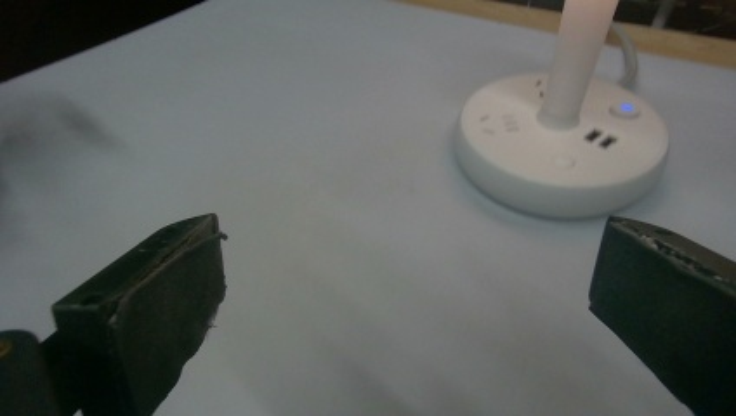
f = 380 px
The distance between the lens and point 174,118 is 0.33 meters.
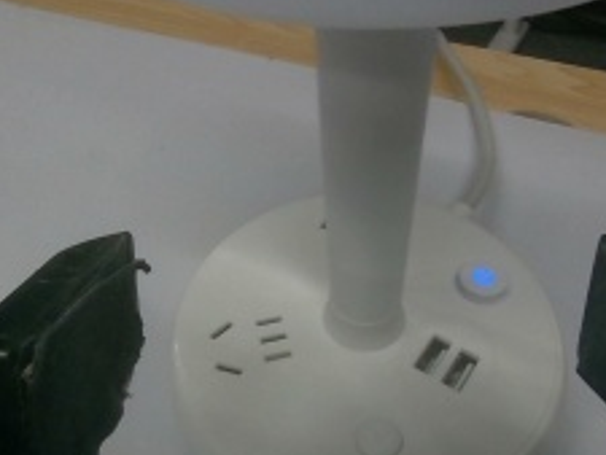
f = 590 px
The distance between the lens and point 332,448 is 0.15 meters.
